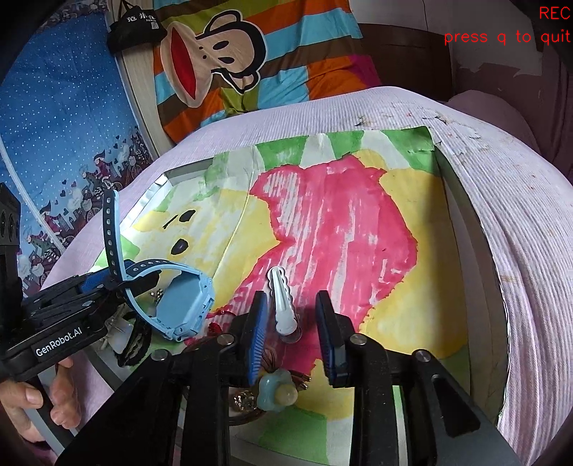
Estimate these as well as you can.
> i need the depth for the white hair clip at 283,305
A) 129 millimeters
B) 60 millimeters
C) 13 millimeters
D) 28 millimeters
A
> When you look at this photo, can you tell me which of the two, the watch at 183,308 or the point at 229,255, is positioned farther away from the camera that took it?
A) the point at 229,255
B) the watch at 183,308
A
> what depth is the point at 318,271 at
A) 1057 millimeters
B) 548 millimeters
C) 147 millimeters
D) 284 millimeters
C
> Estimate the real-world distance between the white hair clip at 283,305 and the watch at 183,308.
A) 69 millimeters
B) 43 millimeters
A
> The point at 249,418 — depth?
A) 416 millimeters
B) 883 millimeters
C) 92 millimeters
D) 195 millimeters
C
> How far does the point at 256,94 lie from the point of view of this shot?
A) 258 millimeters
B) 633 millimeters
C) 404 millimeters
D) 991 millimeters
D
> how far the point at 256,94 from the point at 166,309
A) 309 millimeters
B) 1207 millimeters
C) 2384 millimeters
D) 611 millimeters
B
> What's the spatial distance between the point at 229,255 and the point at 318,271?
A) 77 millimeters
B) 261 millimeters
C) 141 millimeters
A
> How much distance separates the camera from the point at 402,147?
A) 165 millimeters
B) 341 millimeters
A
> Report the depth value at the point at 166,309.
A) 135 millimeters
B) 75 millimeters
A
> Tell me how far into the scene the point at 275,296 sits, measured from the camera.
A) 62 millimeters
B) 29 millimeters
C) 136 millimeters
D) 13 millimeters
C
